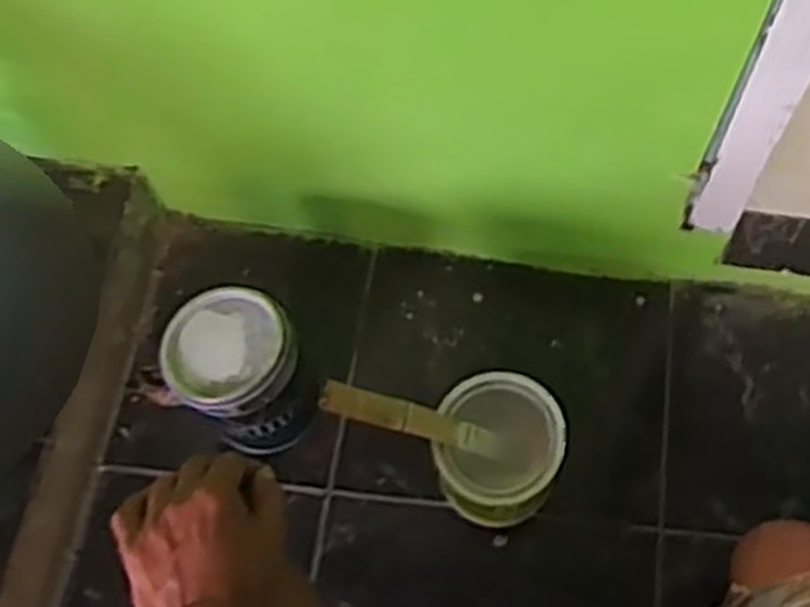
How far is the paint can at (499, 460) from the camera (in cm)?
85.2
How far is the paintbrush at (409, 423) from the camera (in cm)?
78.1
